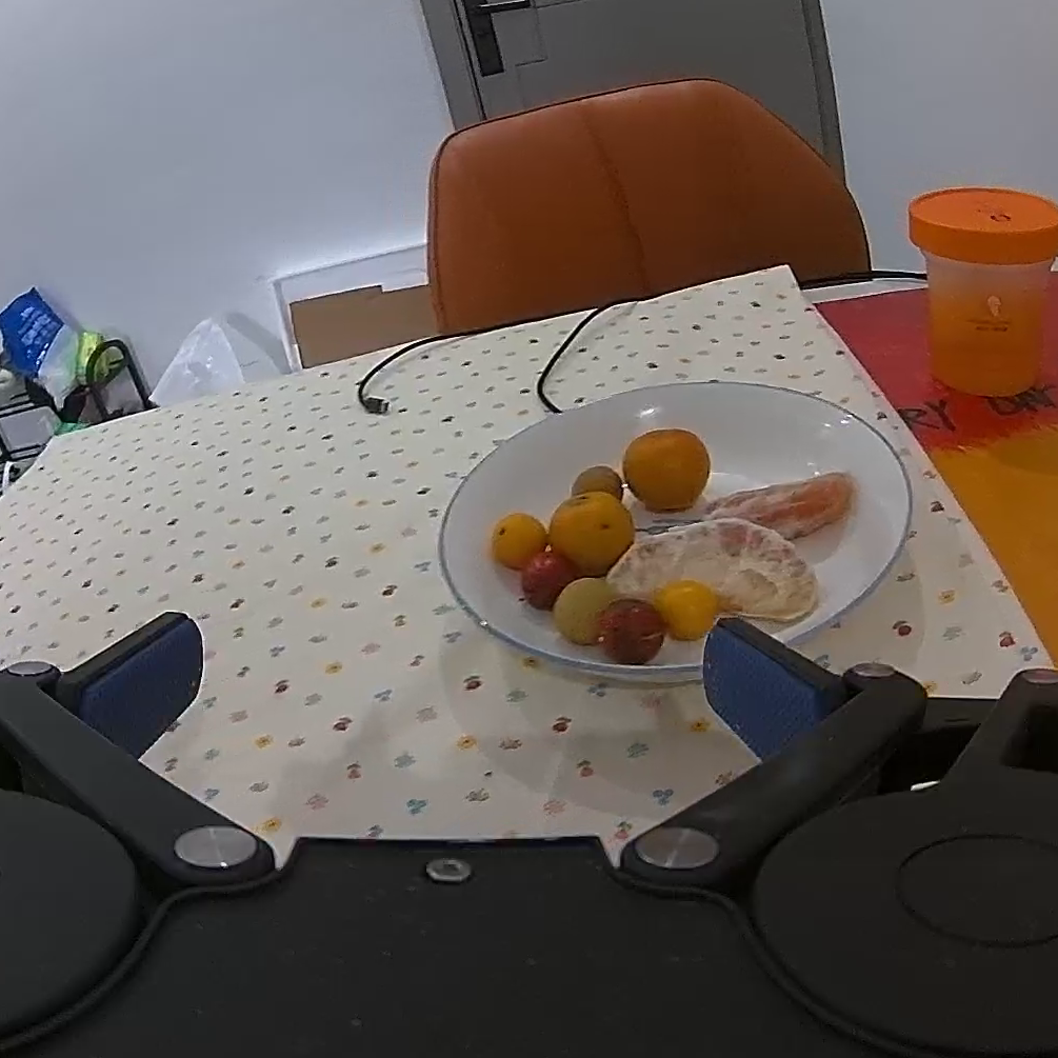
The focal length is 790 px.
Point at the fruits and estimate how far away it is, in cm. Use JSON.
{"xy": [596, 534], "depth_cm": 33.0}
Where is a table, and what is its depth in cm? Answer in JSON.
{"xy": [238, 518], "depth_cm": 48.7}
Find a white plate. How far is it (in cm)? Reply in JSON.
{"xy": [838, 423], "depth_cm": 34.6}
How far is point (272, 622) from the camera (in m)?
0.385
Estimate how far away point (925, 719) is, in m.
0.077
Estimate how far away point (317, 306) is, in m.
1.867
